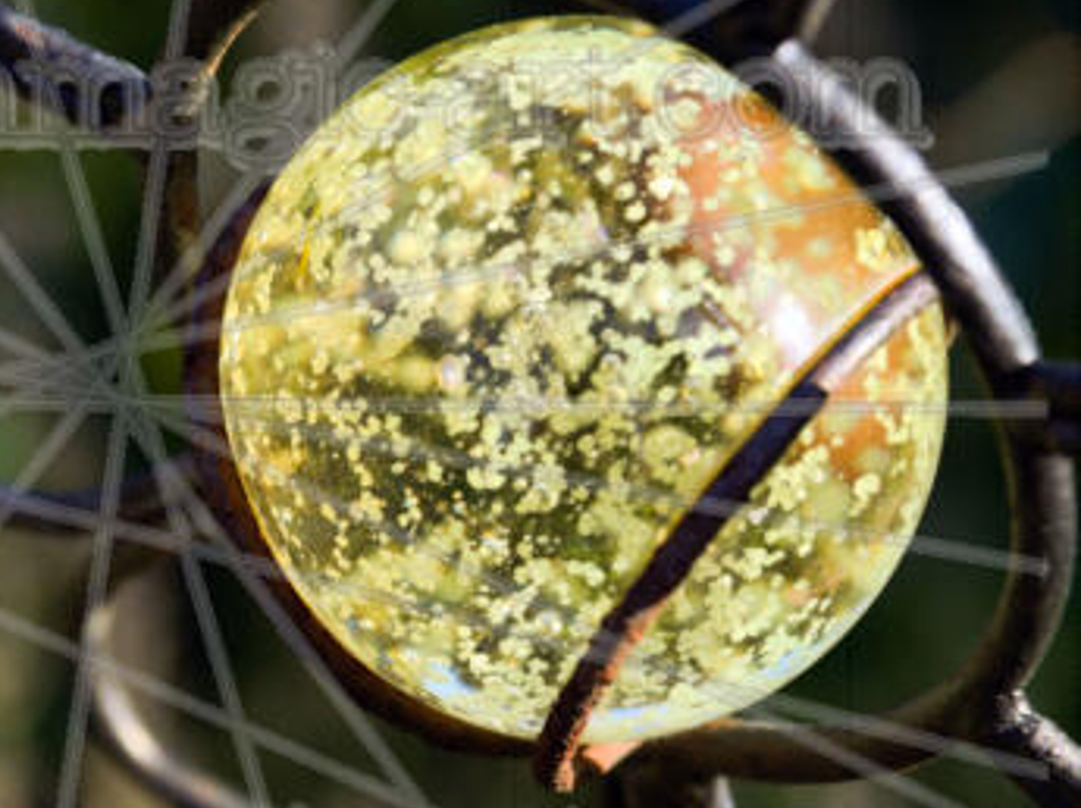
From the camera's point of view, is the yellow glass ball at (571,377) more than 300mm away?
no

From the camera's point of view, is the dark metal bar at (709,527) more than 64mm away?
yes

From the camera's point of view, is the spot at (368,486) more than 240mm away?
no

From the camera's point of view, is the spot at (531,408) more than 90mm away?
yes

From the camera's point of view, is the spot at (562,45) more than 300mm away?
no

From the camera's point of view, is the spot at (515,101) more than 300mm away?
no

